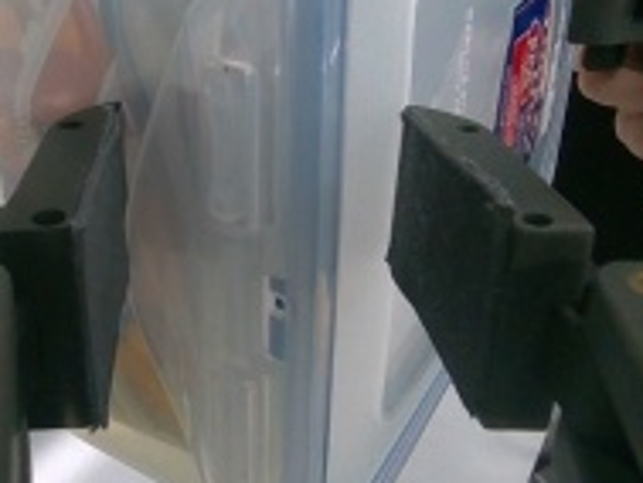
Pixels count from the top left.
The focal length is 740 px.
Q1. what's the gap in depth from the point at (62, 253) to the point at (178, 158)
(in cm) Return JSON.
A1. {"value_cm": 4.0}

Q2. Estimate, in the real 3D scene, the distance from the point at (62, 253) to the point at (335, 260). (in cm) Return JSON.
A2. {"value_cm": 5.2}

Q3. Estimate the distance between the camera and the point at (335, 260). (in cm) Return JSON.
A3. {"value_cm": 12.2}

